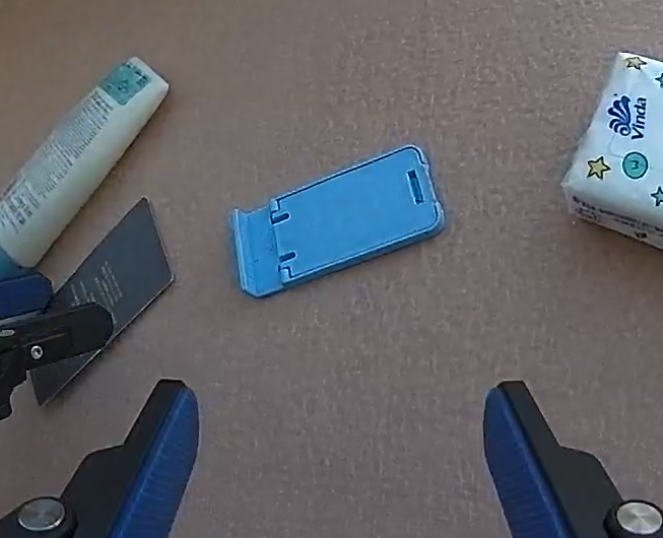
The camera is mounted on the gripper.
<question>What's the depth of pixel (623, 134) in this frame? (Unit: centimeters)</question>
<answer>16.4</answer>
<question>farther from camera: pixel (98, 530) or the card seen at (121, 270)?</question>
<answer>card seen at (121, 270)</answer>
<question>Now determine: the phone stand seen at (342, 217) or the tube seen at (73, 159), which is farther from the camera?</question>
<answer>tube</answer>
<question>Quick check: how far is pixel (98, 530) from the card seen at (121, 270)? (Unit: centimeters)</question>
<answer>20.7</answer>
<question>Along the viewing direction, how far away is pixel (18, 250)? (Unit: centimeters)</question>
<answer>28.2</answer>
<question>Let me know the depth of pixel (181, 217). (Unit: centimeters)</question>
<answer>26.2</answer>
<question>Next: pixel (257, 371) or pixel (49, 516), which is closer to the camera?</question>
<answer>pixel (49, 516)</answer>
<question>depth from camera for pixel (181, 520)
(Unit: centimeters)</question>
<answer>21.6</answer>
